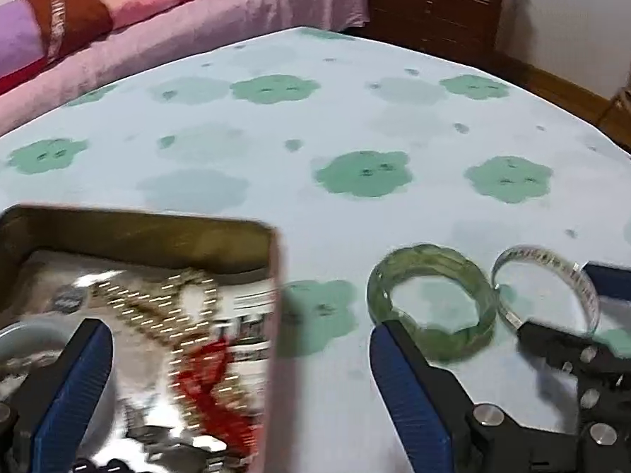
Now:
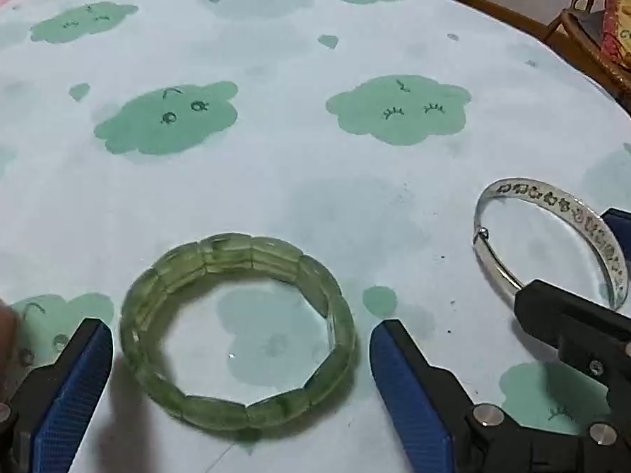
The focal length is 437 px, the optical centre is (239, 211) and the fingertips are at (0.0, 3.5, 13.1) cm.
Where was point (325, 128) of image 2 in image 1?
[466, 188]
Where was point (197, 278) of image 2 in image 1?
[404, 271]
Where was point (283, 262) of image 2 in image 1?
[455, 264]
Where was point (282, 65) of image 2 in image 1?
[433, 142]
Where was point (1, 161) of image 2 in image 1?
[239, 187]
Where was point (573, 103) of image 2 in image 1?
[621, 177]
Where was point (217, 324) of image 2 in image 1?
[417, 296]
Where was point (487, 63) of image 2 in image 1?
[563, 148]
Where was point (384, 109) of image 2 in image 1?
[500, 179]
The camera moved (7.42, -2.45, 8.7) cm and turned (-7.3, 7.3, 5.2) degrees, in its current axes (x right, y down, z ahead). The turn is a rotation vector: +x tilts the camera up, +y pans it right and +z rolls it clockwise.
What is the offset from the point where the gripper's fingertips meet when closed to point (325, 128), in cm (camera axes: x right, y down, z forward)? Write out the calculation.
Same point in image 1: (466, 188)
Lens distortion: too large to triangulate
Depth ≈ 18.1 cm
Right of the camera ≈ 3.7 cm
Down from the camera ≈ -3.6 cm
From the fingertips = (right, down, depth) − fingertips = (3.7, -3.6, 18.1) − (0.0, 3.5, 13.1) = (3.7, -7.1, 5.0) cm
Would the fingertips close on that exact spot? no
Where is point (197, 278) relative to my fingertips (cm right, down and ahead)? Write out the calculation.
Same point in image 1: (404, 271)
Lens distortion: too large to triangulate
Depth ≈ 14.1 cm
Right of the camera = (x − centre x) × depth / focal length = (197 − 239) × 14.1 / 437 = -1.4 cm
Down from the camera = (y − centre y) × depth / focal length = (278 − 211) × 14.1 / 437 = 2.2 cm
From the fingertips = (right, down, depth) − fingertips = (-1.4, 2.2, 14.1) − (0.0, 3.5, 13.1) = (-1.4, -1.3, 1.0) cm
Would the fingertips close on that exact spot? maybe
